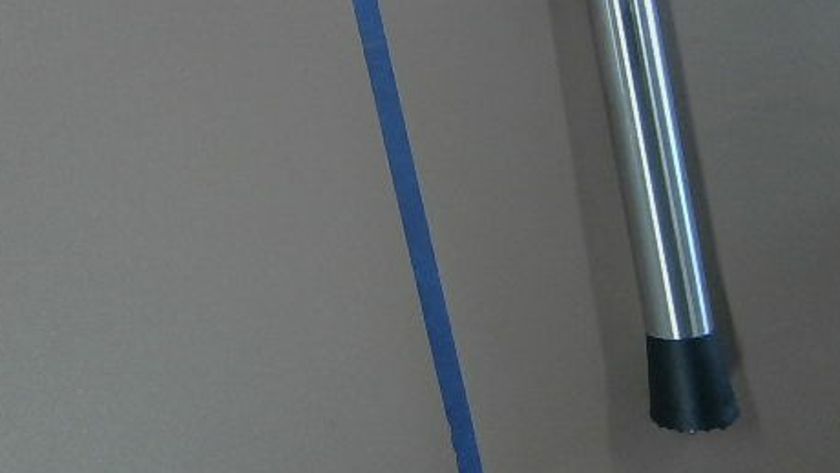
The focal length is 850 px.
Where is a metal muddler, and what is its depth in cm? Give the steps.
Location: (693, 399)
Edges: (617, 166), (683, 153)
Size in the image = √((683 − 617)² + (166 − 153)²) = 67 px
Actual size ≈ 2.5 cm
Distance = focal length × actual size ÷ size in the image = 850 × 2.5 ÷ 67 = 31.7 cm
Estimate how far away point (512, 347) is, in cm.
34.6
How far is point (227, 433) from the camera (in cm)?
34.9
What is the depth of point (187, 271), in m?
0.346
